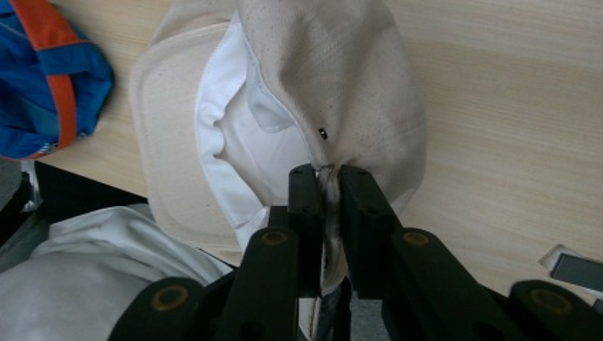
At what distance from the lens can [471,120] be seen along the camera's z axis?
0.696 ft

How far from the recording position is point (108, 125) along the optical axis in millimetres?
306

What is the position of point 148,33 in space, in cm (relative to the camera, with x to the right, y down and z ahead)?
(-13.2, -11.9, 26.7)

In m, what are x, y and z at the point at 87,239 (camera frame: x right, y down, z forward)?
(-0.281, 0.091, 0.404)

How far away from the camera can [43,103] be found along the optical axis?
298 millimetres

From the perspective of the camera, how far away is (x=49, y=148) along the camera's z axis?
0.960 feet

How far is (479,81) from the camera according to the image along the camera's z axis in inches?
8.07

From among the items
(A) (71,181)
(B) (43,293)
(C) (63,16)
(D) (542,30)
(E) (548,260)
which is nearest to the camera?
(D) (542,30)

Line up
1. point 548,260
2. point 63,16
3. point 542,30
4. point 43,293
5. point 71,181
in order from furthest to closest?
point 71,181 → point 43,293 → point 63,16 → point 548,260 → point 542,30

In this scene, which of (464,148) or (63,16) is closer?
(464,148)

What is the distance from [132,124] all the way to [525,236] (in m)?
0.345

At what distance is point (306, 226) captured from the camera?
79mm

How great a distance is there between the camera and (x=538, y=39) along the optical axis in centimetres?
19.0

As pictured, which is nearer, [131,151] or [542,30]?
[542,30]

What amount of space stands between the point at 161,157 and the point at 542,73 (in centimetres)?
30.3

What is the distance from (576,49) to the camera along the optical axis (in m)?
0.186

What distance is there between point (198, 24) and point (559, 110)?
26.4 cm

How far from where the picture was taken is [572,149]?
200 millimetres

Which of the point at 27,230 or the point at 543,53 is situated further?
the point at 27,230

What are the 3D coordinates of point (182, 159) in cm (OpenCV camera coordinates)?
(-10.8, -1.0, 28.3)

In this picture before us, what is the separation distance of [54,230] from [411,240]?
550 mm

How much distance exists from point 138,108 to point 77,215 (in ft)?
0.896

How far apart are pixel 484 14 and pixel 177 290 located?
0.231 m
